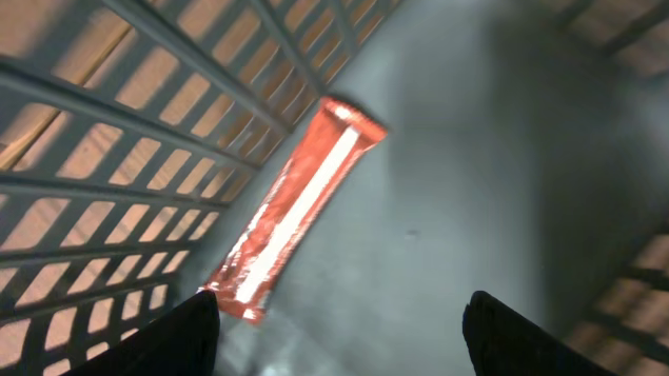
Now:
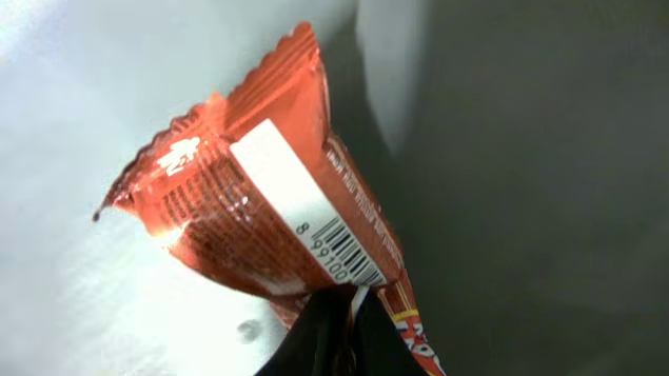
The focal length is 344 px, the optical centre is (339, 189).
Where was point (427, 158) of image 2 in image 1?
[469, 159]
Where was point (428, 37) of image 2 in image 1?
[461, 117]
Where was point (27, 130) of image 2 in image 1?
[327, 168]
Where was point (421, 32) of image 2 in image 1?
[458, 115]
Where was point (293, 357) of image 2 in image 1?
on the gripper
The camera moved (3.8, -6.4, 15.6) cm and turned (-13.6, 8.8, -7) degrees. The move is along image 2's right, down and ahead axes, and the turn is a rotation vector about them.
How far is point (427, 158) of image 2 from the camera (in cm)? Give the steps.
Same point in image 1: (469, 159)
Lens distortion: small
Without the rotation = (469, 159) rotated by (13.6, -8.8, 7) degrees = (423, 90)
Shift in y = 90 − 158 = -68 px
Pixels from centre = 90 − 189 = -99 px
Depth = (focal length × move down − pixels from centre × move ahead) / shift = (344 × (-6.4) − (-99) × 15.6) / (-68) = (-2201.6 − (-1544.4)) / (-68) = -657.2 / (-68) = 9.7 cm
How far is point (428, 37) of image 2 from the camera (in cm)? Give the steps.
Same point in image 1: (461, 117)
Lens distortion: small
Without the rotation = (461, 117) rotated by (13.6, -8.8, 7) degrees = (424, 44)
Shift in y = 44 − 37 = 7 px, too small to triangulate
Depth by eye ≈ 9.0 cm
